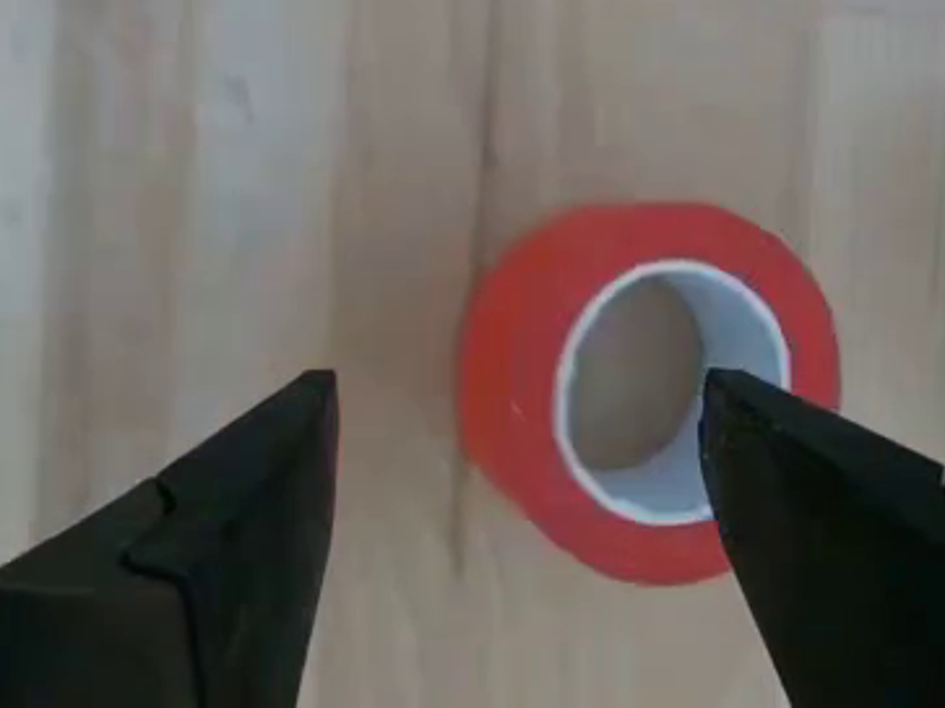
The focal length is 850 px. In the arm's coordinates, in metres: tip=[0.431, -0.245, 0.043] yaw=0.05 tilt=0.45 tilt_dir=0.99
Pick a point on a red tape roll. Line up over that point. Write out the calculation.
Red tape roll: at (626, 516)
Spot straight below the gripper: (430, 362)
Gap right in the picture ≈ 0.025 m
Gap up in the picture ≈ -0.022 m
Picture right, in the arm's axes = (cos(yaw), sin(yaw)) = (cos(0.05), sin(0.05)) = (0.999, 0.050)
Picture up, in the arm's axes = (-sin(yaw), cos(yaw)) = (-0.050, 0.999)
Move = gap right × picture right + gap up × picture up = 0.025 × (0.999, 0.050) + (-0.022) × (-0.050, 0.999) = (0.026, -0.021) m
New position = tip + move = (0.431, -0.245) + (0.026, -0.021) = (0.457, -0.266) m
Length of the move = √(0.026² + (-0.021)²) = 0.033 m
Lined up to begin with (within 0.02 m)? 0.033 ≥ 0.02, so no
